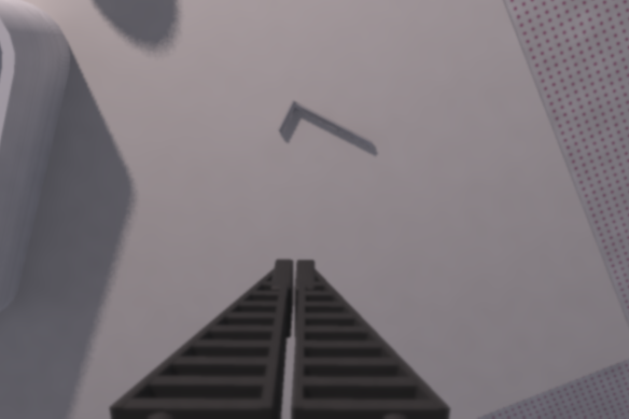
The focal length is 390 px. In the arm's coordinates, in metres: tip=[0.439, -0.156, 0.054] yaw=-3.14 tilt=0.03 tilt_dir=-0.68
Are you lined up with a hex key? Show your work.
Hex key: pixel (321, 120)
Where the gripper would land: (307, 182)
Gap right in the picture ≈ 0.007 m
Gap up in the picture ≈ 0.036 m
Picture right, in the arm's axes = (cos(yaw), sin(yaw)) = (cos(-3.14), sin(-3.14)) = (-1.000, -0.002)
Picture up, in the arm's axes = (-sin(yaw), cos(yaw)) = (0.002, -1.000)
Move = gap right · picture right + gap up · picture up = 0.007 · (-1.000, -0.002) + 0.036 · (0.002, -1.000) = (-0.007, -0.036) m
Goal = tip + move = (0.439, -0.156) + (-0.007, -0.036) = (0.432, -0.192) m
Distance to move = √((-0.007)² + (-0.036)²) = 0.037 m
Lined up (within 0.02 m)? 0.037 ≥ 0.02, so no
